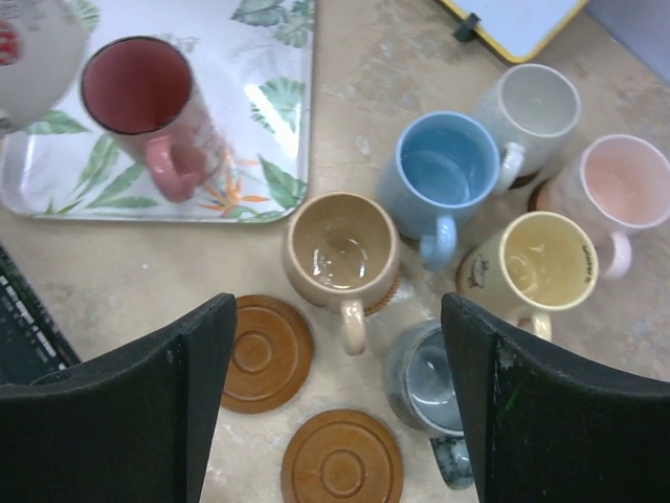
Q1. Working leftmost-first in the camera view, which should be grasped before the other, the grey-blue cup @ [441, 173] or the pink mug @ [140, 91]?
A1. The pink mug.

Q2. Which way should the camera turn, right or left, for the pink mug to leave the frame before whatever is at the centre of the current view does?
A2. Right.

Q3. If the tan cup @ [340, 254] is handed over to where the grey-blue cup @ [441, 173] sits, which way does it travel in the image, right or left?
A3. Right.

